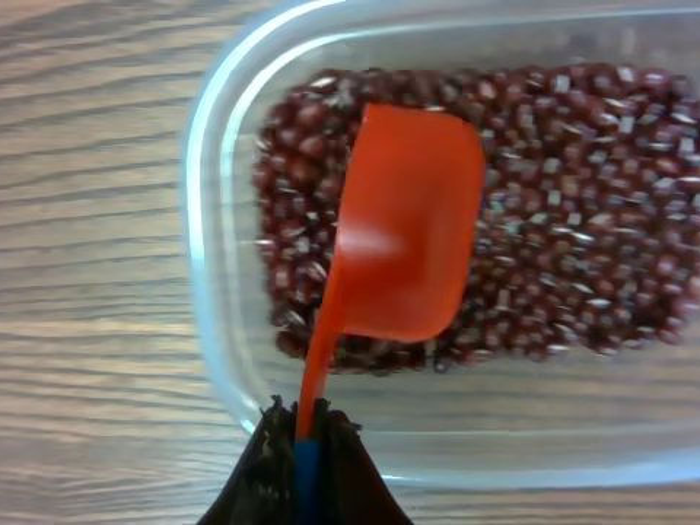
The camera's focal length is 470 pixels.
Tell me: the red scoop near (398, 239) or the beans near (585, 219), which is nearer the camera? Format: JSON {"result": "red scoop"}
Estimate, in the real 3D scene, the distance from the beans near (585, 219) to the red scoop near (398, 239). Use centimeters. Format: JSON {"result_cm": 7.8}
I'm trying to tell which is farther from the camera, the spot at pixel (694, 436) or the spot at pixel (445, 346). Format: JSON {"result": "spot at pixel (694, 436)"}
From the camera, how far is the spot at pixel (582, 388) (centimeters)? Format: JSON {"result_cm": 19.3}
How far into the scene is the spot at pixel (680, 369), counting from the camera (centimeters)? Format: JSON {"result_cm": 19.2}
